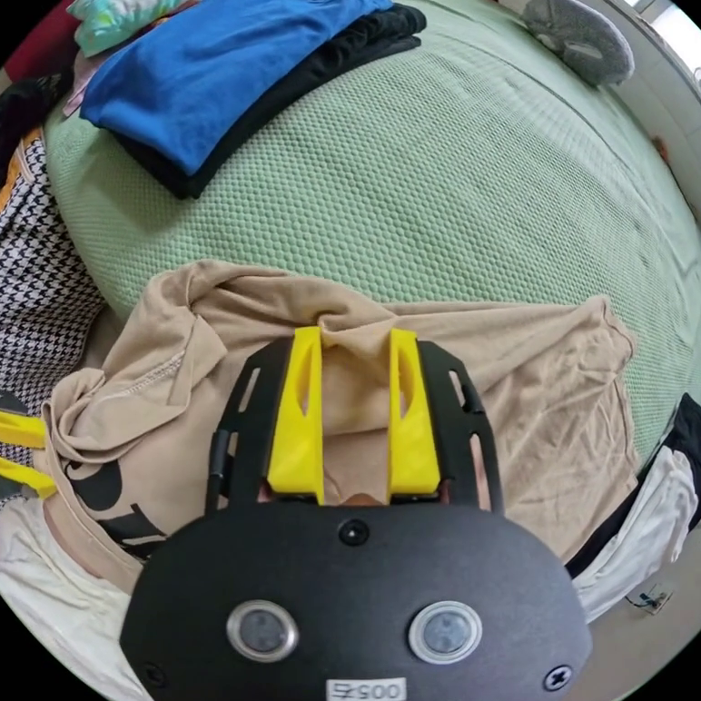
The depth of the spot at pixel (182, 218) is 166 millimetres.
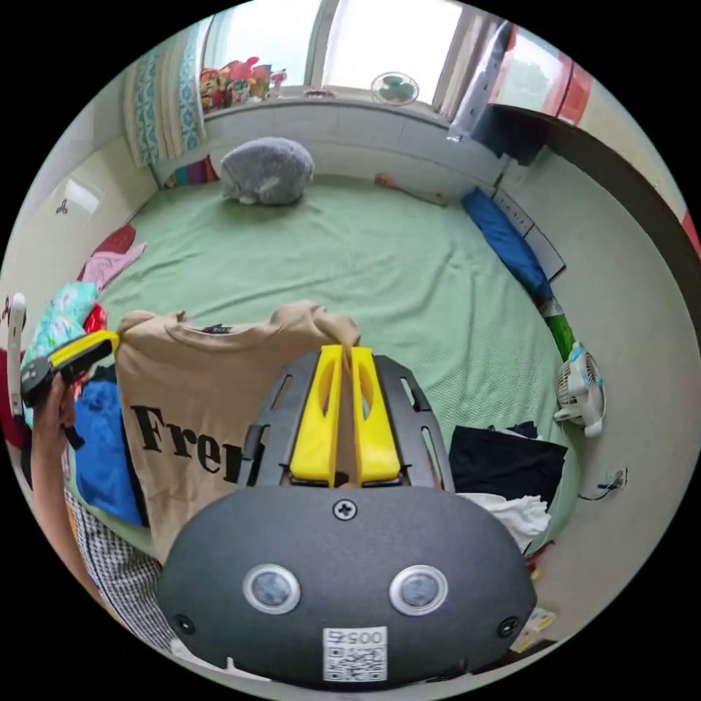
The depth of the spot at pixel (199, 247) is 512 millimetres.
